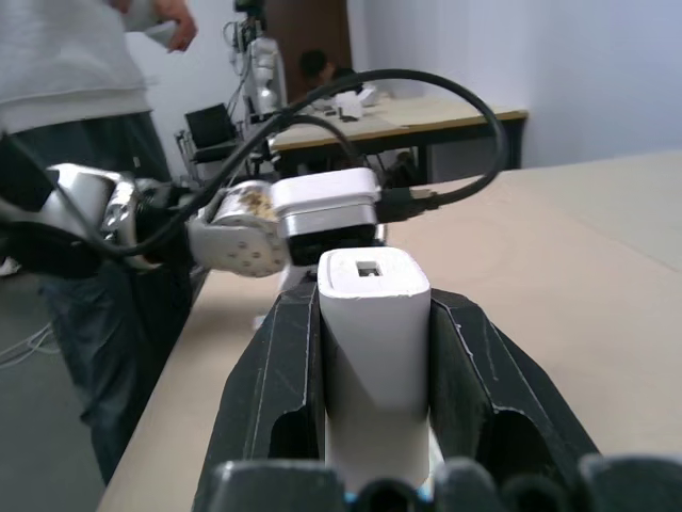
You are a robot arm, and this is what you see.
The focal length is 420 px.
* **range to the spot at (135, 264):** 293 millimeters
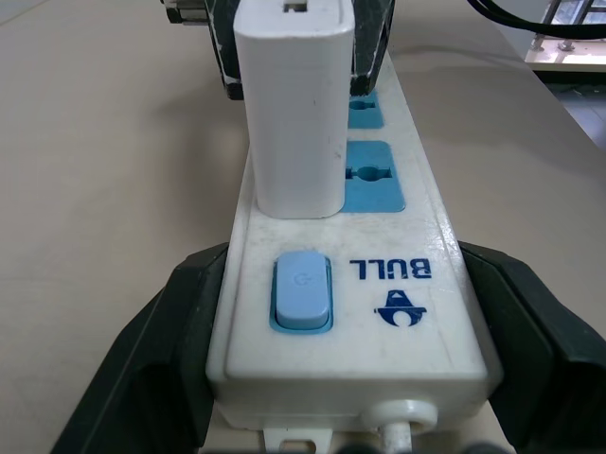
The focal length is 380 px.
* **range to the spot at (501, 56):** 270 millimeters
